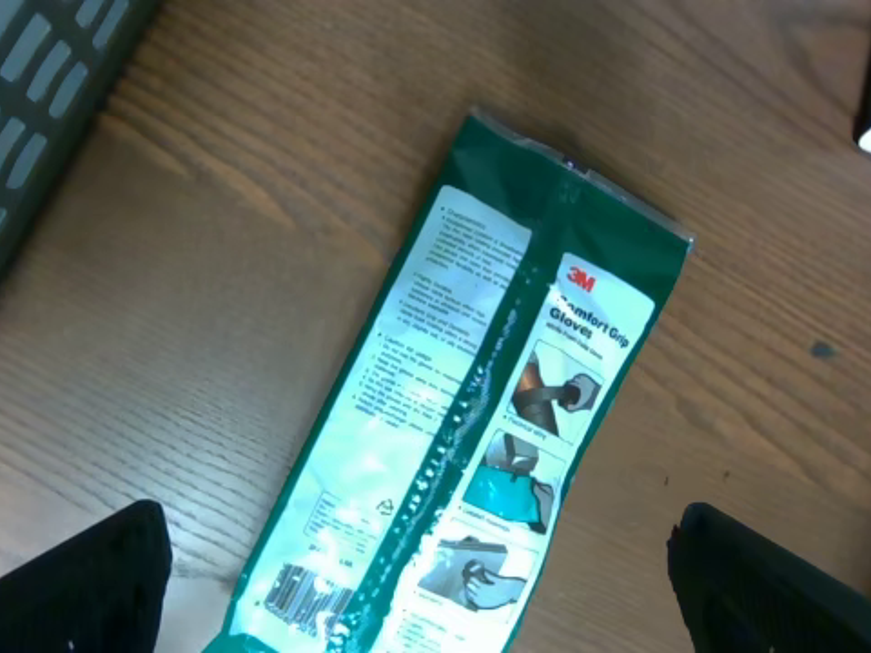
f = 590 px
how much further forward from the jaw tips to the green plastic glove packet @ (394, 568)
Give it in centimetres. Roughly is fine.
13 centimetres ahead.
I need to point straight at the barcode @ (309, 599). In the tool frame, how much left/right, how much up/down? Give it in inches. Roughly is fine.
Move 2 inches to the left and 7 inches down.
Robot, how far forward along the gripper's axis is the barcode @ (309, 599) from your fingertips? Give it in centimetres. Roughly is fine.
Estimated 12 centimetres.
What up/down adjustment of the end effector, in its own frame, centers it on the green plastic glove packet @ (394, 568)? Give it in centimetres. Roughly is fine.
Move the gripper 15 centimetres down.
